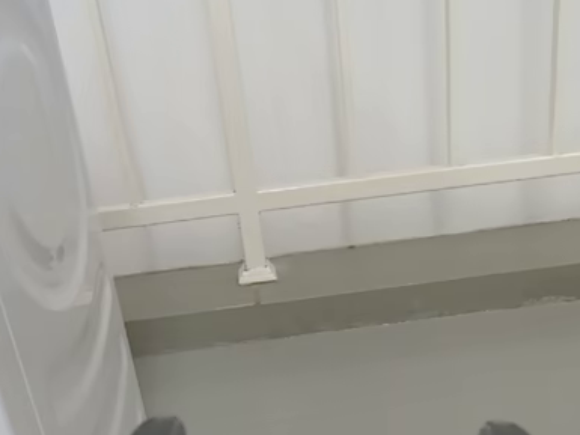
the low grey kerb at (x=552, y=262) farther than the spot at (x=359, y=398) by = 0.23 m.
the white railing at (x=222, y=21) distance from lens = 1.12 m.
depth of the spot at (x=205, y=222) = 1.31 m.
